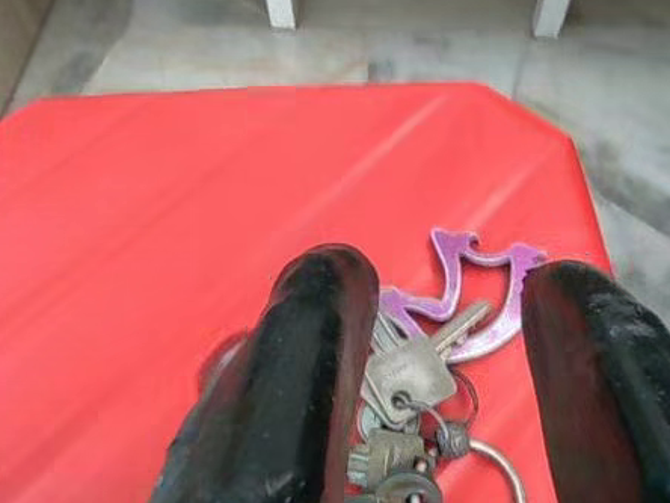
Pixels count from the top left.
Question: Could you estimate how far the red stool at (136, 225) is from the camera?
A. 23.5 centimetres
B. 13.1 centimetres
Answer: A.

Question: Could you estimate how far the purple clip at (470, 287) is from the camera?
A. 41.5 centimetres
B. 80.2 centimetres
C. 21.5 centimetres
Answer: C.

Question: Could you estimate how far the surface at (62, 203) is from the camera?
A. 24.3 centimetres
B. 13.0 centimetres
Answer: A.

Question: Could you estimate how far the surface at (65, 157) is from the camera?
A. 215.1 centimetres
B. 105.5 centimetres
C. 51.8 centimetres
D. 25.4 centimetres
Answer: D.

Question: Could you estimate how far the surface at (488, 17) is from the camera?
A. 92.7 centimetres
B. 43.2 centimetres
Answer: A.

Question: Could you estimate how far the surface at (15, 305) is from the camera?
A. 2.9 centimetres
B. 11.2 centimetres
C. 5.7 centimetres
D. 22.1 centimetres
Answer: D.

